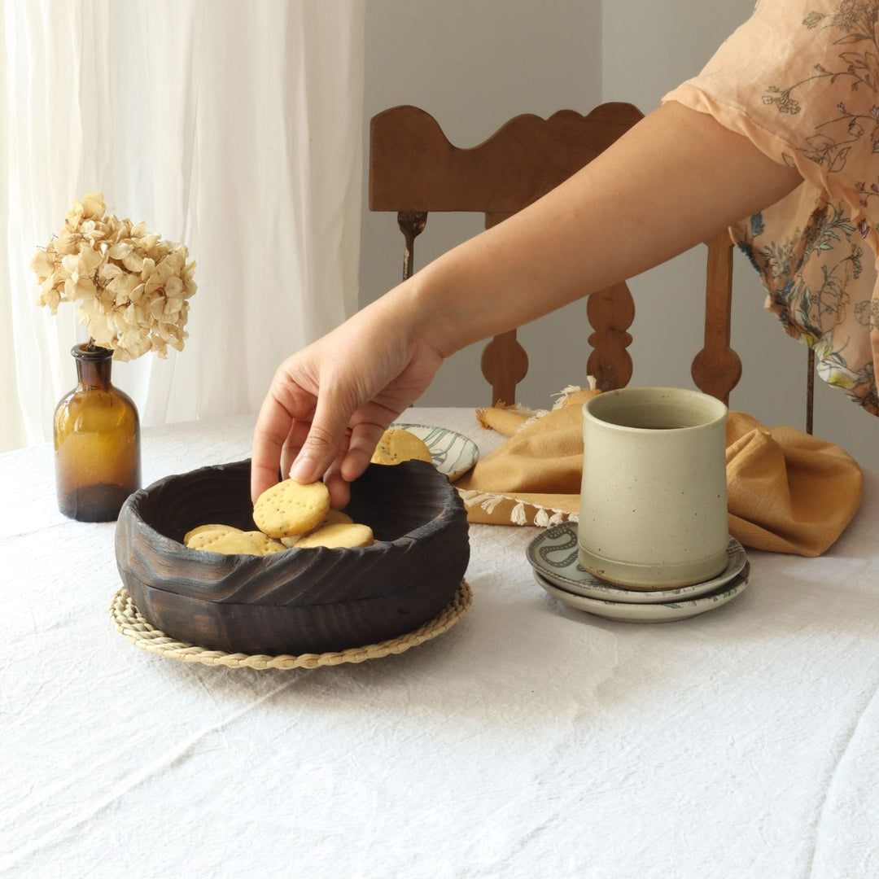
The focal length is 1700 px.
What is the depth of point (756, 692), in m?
0.954
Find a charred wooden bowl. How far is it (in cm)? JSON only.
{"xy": [293, 577], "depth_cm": 93.3}
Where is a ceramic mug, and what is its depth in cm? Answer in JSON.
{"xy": [653, 487], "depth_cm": 101.9}
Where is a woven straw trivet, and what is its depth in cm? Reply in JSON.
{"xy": [282, 662], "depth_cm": 94.6}
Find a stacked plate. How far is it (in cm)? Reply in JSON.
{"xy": [622, 600], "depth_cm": 102.9}
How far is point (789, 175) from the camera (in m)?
1.082
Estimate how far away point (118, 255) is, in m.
1.170
